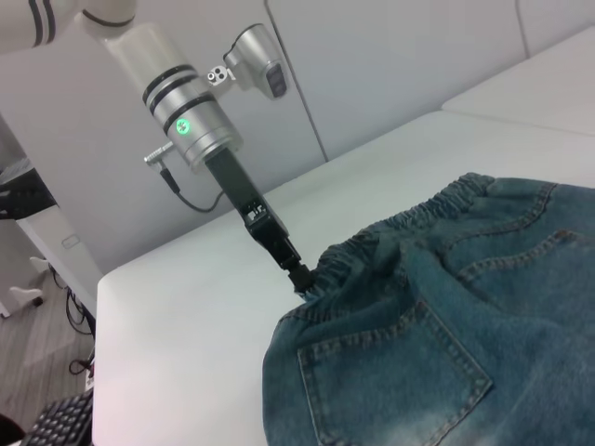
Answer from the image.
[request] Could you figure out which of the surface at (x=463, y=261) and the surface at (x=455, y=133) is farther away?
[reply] the surface at (x=455, y=133)
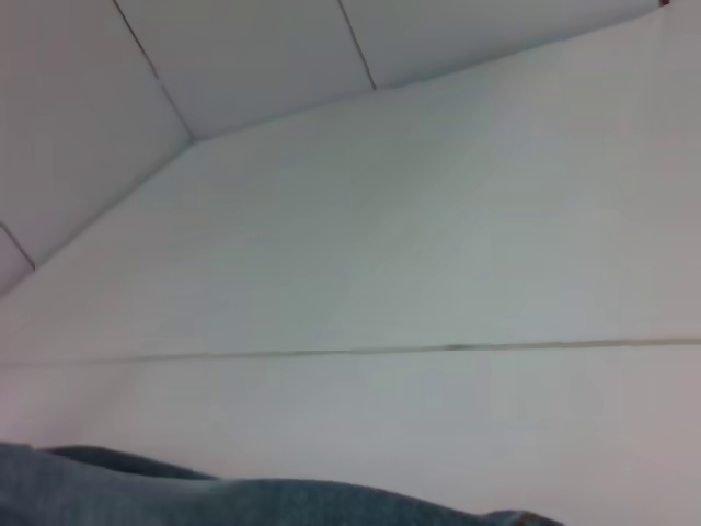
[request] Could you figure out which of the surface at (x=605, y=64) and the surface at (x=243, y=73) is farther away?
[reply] the surface at (x=243, y=73)
